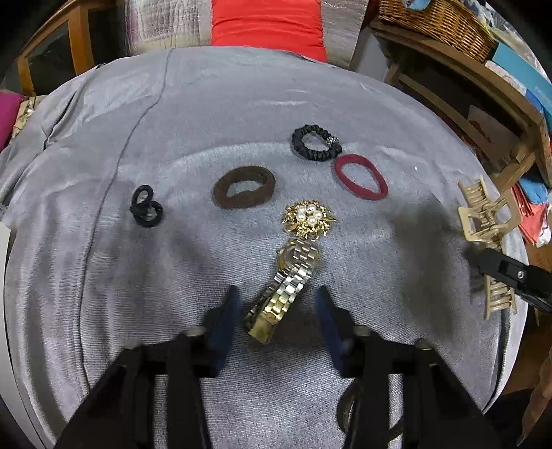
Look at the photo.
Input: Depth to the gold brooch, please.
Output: Roughly 14.9 cm
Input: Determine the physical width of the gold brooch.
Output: Roughly 3.4 cm
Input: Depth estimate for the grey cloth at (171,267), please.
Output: Roughly 13.2 cm
